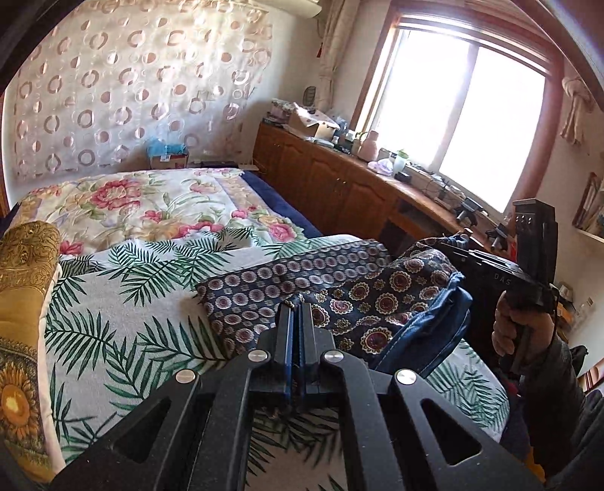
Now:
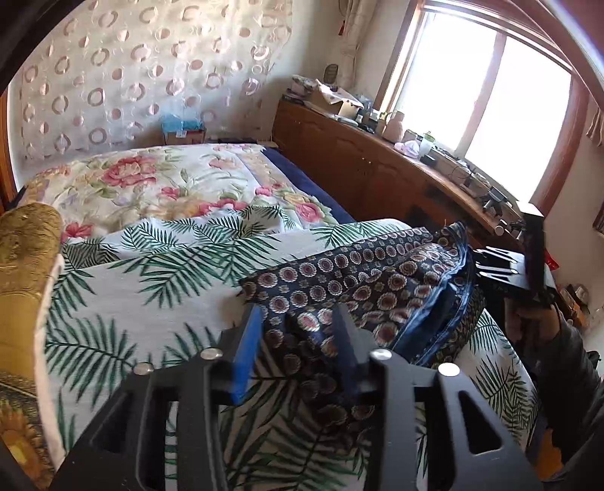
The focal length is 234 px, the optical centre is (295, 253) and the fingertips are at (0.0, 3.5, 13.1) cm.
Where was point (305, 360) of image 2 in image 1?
[239, 344]
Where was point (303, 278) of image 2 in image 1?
[244, 283]
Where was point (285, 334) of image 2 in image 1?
[225, 324]
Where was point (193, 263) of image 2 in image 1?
[162, 272]
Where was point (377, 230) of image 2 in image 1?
[324, 245]
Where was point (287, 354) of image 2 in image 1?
[226, 338]
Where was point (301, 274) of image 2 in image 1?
[243, 280]
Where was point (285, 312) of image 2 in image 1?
[228, 309]
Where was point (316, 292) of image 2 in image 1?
[255, 295]
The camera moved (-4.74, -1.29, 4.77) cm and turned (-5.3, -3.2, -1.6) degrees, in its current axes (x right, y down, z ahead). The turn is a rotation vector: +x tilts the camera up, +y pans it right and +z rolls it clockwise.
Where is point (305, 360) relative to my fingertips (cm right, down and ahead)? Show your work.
In image 1: (239, 344)
Lens distortion: too large to triangulate
Estimated depth ~ 14.2 cm
Right of the camera ~ 0.6 cm
Down from the camera ~ 7.0 cm
Offset = (right, down, depth) - fingertips = (0.6, 7.0, 14.2) - (0.0, 3.5, 13.1) = (0.6, 3.5, 1.1) cm
Between the fingers? no
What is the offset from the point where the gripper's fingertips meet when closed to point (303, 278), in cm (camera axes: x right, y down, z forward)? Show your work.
In image 1: (244, 283)
Lens distortion: small
Without the rotation = (244, 283) rotated by (5.3, 3.2, 1.6) degrees = (257, 260)
Shift in x = 257 - 303 = -46 px
Pixels from centre = 257 - 295 = -38 px
Depth = (focal length * move right - pixels from centre * move ahead) / shift = (234 * (-4.74) - (-38) * 4.77) / (-46) = (-1109.16 - (-181.26)) / (-46) = -927.9 / (-46) = 20.2 cm
Right of the camera = (x - centre x) * depth / focal length = (303 - 295) * 20.2 / 234 = 0.7 cm
Down from the camera = (y - centre y) * depth / focal length = (278 - 253) * 20.2 / 234 = 2.2 cm
Offset = (right, down, depth) - fingertips = (0.7, 2.2, 20.2) - (0.0, 3.5, 13.1) = (0.7, -1.3, 7.1) cm
Between the fingers? no
